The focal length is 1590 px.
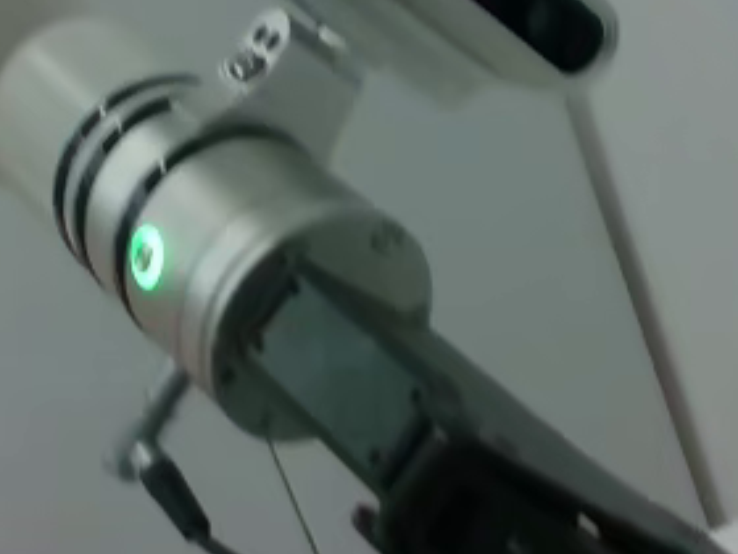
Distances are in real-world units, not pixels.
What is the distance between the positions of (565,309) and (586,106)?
0.193 metres

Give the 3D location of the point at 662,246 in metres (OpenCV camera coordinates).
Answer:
(0.214, -0.022, 1.172)

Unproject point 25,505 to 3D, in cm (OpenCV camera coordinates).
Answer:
(-29.7, 19.7, 137.0)

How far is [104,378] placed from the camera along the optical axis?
1336 mm

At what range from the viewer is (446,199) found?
130.1 cm

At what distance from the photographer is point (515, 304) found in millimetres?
1331

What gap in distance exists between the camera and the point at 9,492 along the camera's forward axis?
53.75 inches

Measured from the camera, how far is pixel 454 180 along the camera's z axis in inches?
51.04

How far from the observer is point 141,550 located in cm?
138.8

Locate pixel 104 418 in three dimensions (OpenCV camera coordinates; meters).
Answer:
(-0.225, 0.120, 1.347)

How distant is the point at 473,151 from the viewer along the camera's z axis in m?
1.289

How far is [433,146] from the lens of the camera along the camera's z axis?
128.8cm

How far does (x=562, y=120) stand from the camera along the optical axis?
1.290 m

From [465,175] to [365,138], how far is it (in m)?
0.087

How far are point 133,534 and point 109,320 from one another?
0.198m
